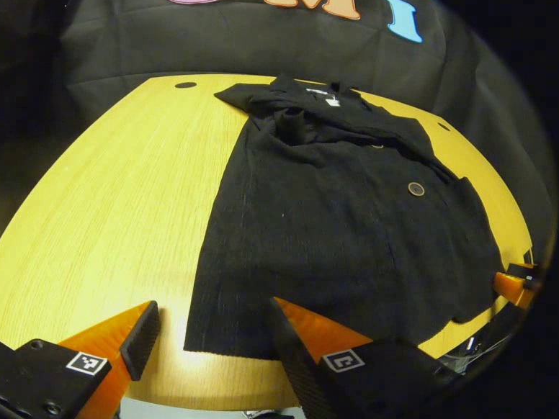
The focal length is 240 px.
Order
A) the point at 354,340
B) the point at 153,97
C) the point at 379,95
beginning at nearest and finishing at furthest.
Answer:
1. the point at 354,340
2. the point at 153,97
3. the point at 379,95

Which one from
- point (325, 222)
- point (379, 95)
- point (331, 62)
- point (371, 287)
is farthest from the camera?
point (379, 95)

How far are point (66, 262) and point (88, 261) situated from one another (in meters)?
0.022

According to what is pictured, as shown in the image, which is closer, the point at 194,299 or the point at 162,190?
the point at 194,299

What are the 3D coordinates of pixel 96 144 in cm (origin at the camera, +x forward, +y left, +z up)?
(22.7, 24.4, 10.7)

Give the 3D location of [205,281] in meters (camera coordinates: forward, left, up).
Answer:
(0.139, 0.047, -0.055)

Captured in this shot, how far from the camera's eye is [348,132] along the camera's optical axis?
0.290m

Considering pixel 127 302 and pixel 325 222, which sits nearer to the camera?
pixel 127 302

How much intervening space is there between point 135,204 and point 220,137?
0.493 ft

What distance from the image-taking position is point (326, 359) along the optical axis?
0.072 metres

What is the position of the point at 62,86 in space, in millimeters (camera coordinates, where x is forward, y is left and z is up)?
(439, 763, 561)

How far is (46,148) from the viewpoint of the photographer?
432 mm

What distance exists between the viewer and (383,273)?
6.53 inches

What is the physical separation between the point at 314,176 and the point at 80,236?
231 mm

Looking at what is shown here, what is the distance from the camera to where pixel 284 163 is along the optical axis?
9.43 inches

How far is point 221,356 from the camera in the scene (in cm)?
10.9

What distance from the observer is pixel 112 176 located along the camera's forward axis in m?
0.191

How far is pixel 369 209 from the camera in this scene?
20.7cm

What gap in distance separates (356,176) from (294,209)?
0.309 feet

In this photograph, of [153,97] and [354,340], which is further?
[153,97]

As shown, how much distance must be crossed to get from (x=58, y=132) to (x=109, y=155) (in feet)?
2.272

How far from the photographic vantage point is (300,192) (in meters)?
0.212

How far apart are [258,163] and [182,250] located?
129mm
